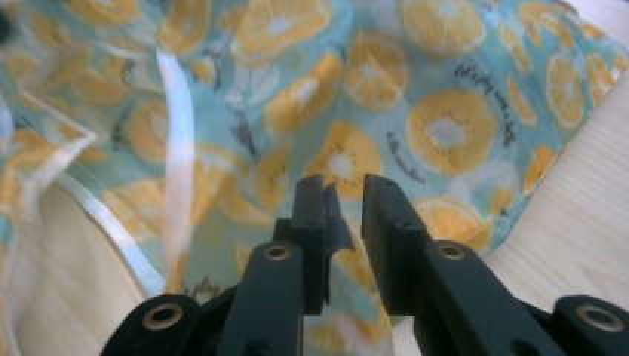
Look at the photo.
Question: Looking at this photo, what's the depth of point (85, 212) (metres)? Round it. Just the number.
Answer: 0.17

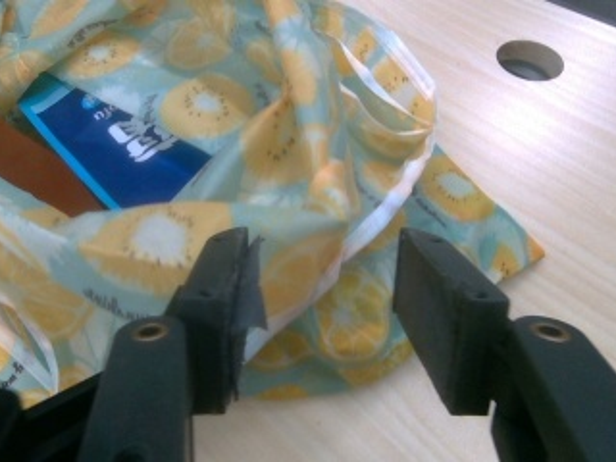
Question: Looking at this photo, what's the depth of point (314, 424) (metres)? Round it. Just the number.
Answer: 0.20

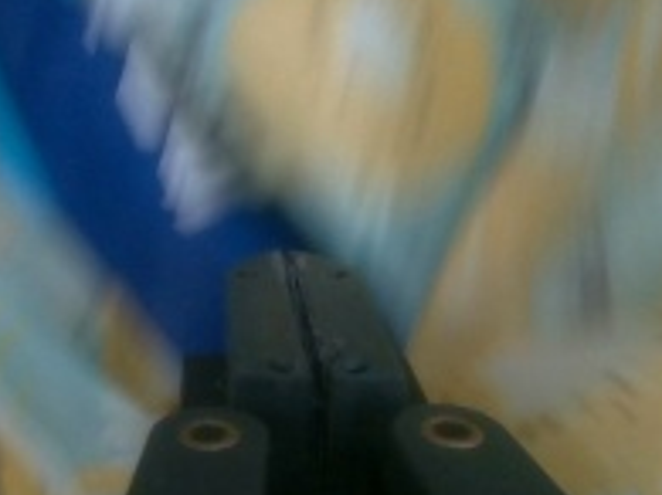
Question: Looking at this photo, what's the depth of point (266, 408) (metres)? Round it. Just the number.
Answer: 0.08

